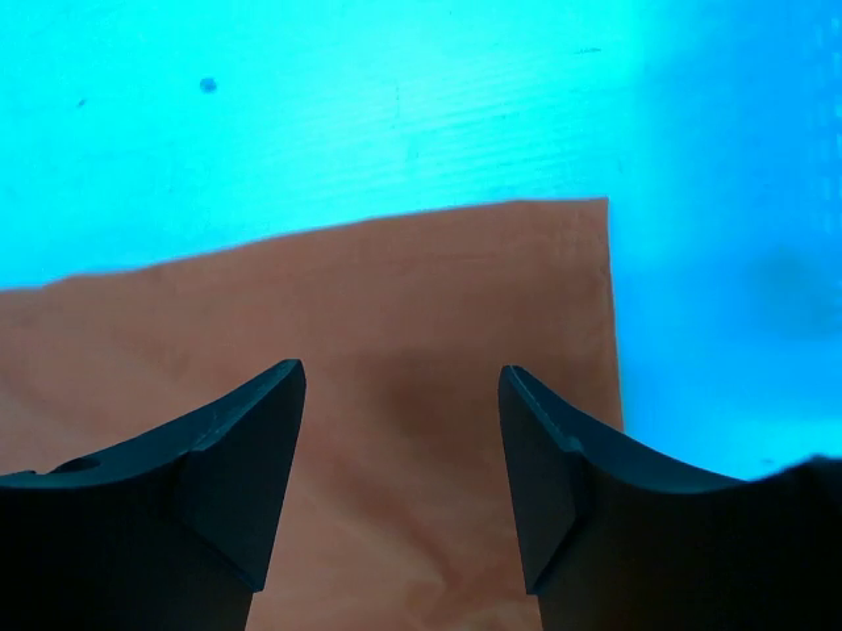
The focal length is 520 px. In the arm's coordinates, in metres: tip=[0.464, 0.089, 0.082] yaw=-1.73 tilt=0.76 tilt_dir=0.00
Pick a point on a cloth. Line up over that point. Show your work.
Cloth: pixel (404, 312)
Where the gripper would land: (430, 342)
Offset right in the picture: about -0.010 m
Offset up in the picture: about 0.013 m
Picture right, in the arm's axes = (cos(yaw), sin(yaw)) = (cos(-1.73), sin(-1.73)) = (-0.159, -0.987)
Picture up, in the arm's axes = (-sin(yaw), cos(yaw)) = (0.987, -0.159)
Move = offset right * picture right + offset up * picture up = -0.010 * (-0.159, -0.987) + 0.013 * (0.987, -0.159) = (0.014, 0.008) m
Goal = tip + move = (0.464, 0.089) + (0.014, 0.008) = (0.478, 0.097) m
Distance to move = sqrt(0.014^2 + 0.008^2) = 0.016 m
Already lined up (within 0.02 m)? 0.016 < 0.02, so yes
